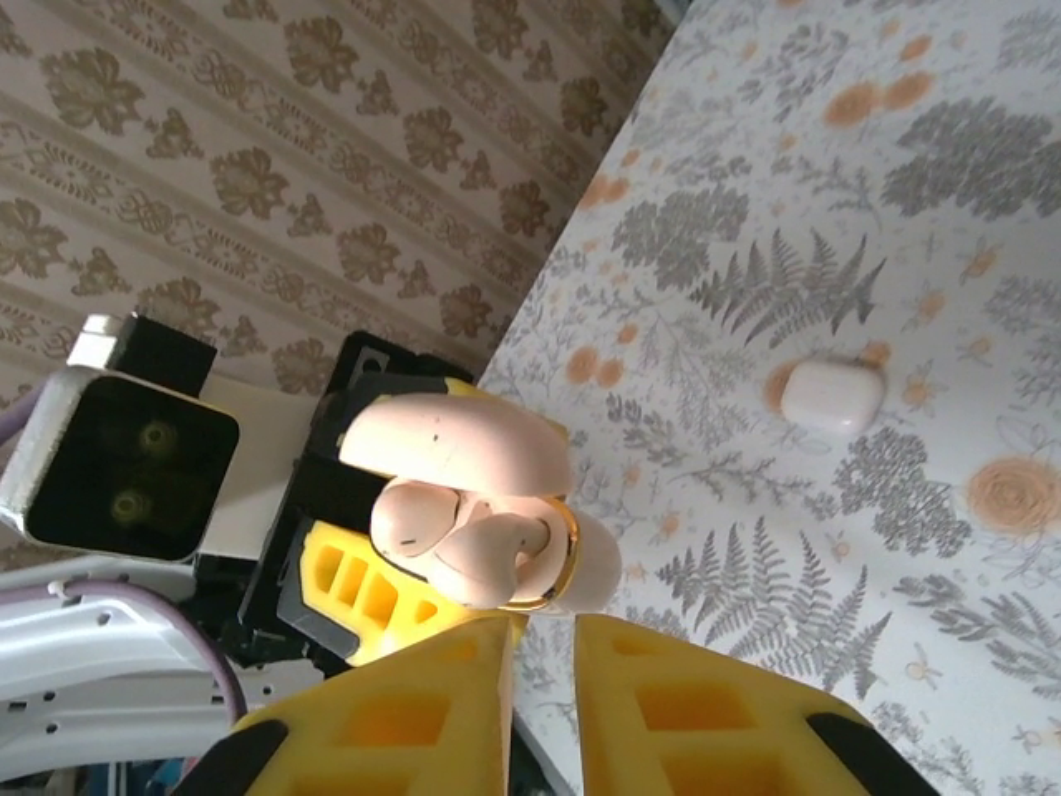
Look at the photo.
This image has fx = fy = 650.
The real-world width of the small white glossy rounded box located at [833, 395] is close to 5.6cm.
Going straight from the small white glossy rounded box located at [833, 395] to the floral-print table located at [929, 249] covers 11.7cm.
